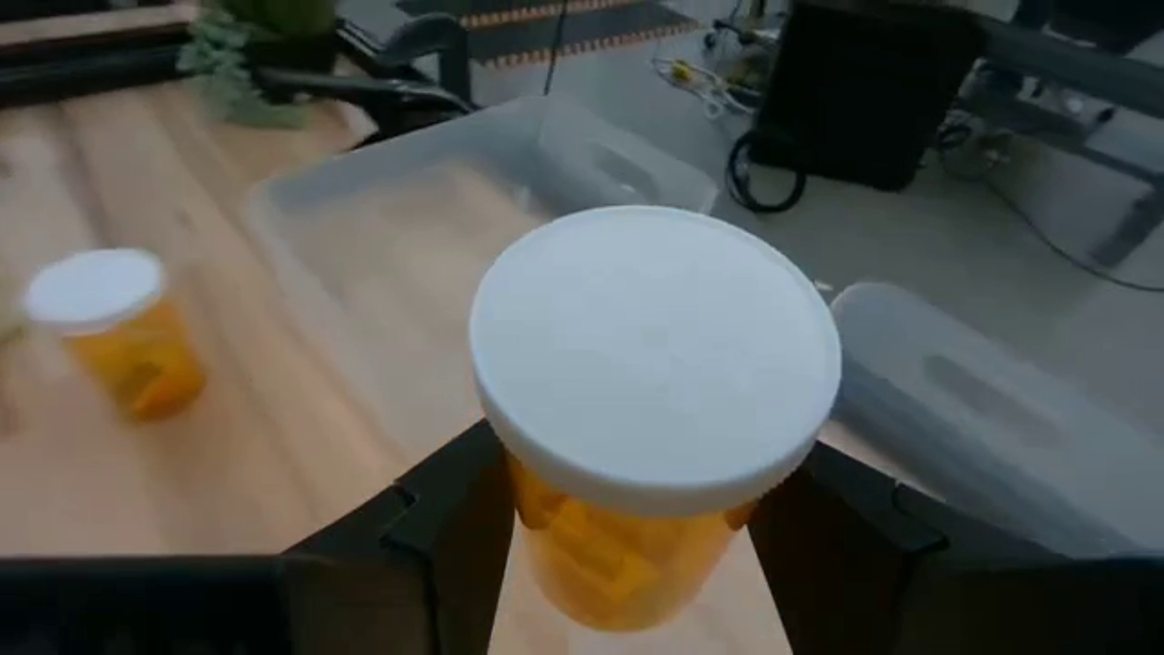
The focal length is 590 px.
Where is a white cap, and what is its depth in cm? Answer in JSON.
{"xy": [657, 346], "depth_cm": 7.0}
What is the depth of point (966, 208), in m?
2.202
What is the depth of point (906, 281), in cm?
183.5
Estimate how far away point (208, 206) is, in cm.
38.0
